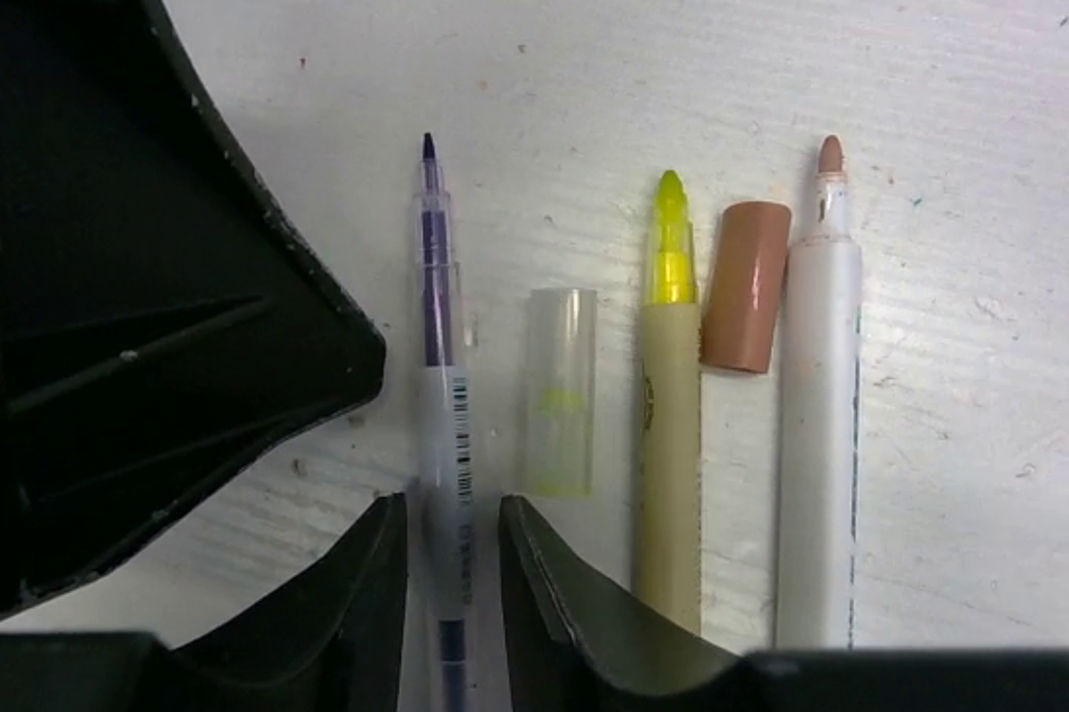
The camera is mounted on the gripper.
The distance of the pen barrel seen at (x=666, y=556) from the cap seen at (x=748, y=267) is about 5.4cm.
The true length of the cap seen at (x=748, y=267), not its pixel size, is 3.1cm.
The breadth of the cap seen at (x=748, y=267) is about 1.1cm.
